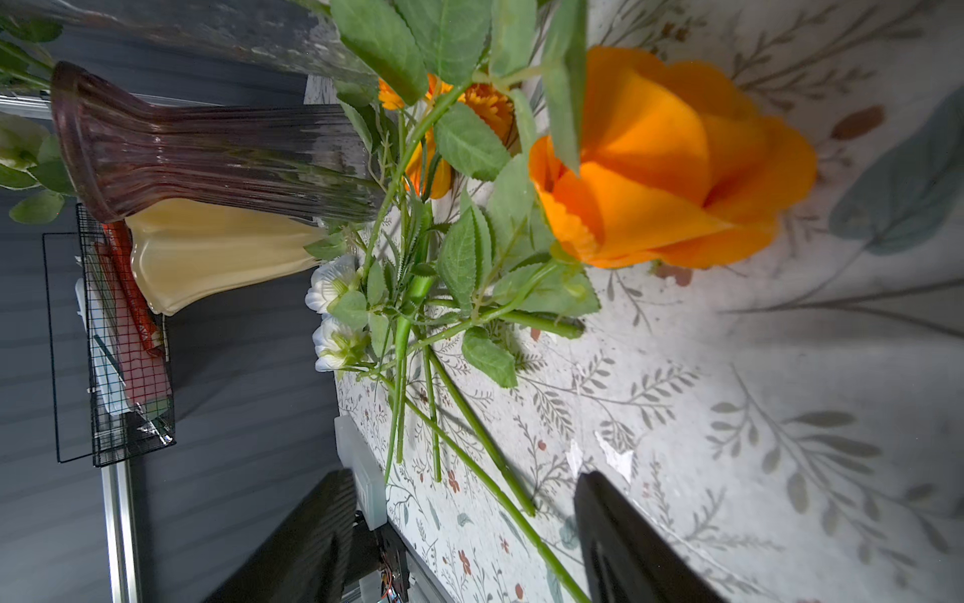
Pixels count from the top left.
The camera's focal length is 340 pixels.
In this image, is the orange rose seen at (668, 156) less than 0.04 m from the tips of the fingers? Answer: No.
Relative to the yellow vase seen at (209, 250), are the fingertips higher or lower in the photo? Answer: Lower.
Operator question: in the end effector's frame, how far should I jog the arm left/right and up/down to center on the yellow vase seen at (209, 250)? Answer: 29.8 cm left, 4.2 cm down.
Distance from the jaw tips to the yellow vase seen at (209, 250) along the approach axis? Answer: Approx. 30.1 cm.
